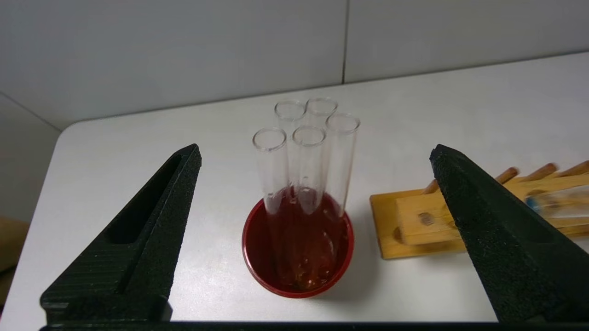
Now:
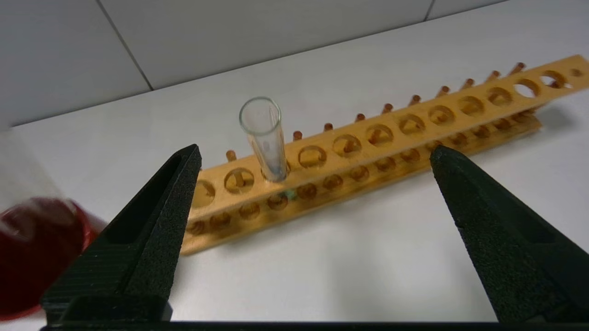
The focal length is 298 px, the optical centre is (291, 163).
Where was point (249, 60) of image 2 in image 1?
[445, 65]
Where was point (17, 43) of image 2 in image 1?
[260, 31]
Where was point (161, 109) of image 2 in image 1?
[352, 105]
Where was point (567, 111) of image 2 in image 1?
out of view
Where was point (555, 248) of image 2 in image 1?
on the gripper
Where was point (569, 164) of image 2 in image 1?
out of view
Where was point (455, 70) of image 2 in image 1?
out of view
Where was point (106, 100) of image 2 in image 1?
[298, 88]
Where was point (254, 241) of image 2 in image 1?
[453, 260]
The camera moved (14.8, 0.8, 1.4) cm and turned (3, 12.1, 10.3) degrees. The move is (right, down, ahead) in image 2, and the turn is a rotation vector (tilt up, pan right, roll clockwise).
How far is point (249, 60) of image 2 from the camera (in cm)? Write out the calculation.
In image 1: (445, 65)
Lens distortion: small
Without the rotation = (445, 65) rotated by (-3, -12.1, -10.3) degrees = (354, 70)
Shift in x = 354 - 249 = 105 px
Pixels from centre = 354 - 291 = 63 px
Depth = (focal length * move right - pixels from centre * move ahead) / shift = (298 * 14.8 - 63 * 1.4) / 105 = (4410.4 - 88.2) / 105 = 4322.2 / 105 = 41.2 cm
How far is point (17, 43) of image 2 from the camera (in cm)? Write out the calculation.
In image 1: (260, 31)
Lens distortion: small
Without the rotation = (260, 31) rotated by (-3, -12.1, -10.3) degrees = (173, 56)
Shift in x = 173 - 17 = 156 px
Pixels from centre = 173 - 291 = -118 px
Depth = (focal length * move right - pixels from centre * move ahead) / shift = (298 * 14.8 - (-118) * 1.4) / 156 = (4410.4 - (-165.2)) / 156 = 4575.6 / 156 = 29.3 cm
